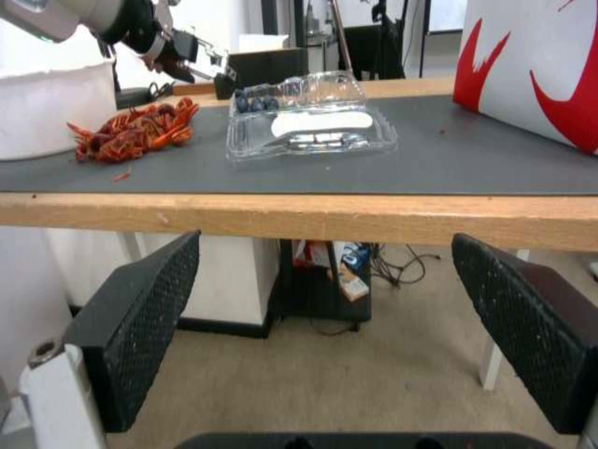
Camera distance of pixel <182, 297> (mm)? 108mm
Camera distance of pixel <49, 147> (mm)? 449mm
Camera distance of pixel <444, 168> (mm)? 302mm
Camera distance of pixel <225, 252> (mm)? 1164mm
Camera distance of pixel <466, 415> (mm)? 966mm
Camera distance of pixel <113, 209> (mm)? 301mm
